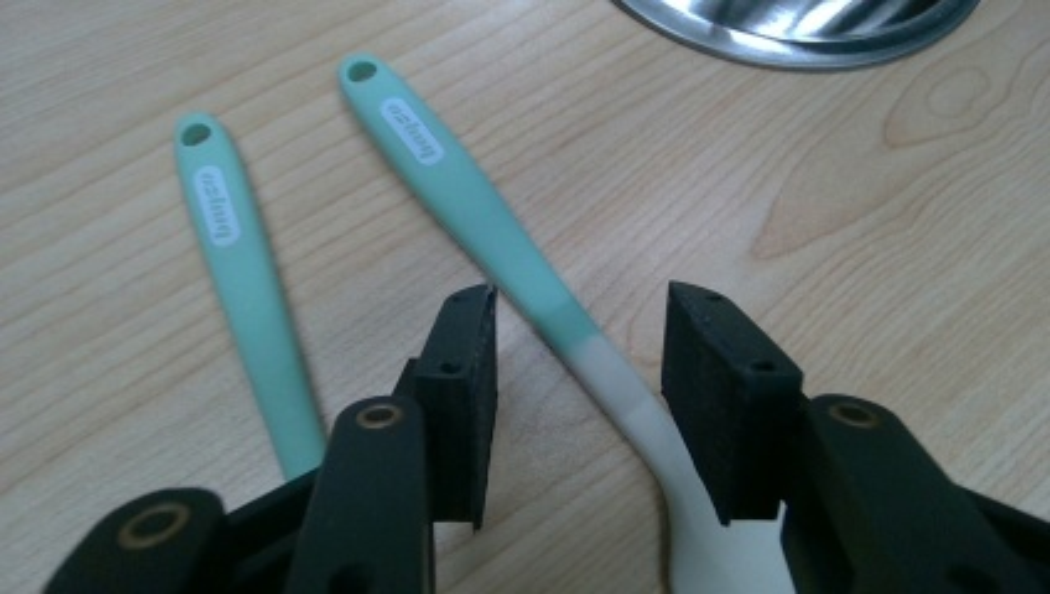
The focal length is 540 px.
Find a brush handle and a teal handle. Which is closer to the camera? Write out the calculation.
Brush handle: at (716, 550), depth ≈ 11.2 cm
Teal handle: at (216, 191), depth ≈ 13.3 cm
Comparison: 11.2 < 13.3
Closer to the camera: brush handle
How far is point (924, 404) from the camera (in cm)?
12.4
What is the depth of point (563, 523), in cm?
11.4
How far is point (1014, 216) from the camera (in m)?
0.14
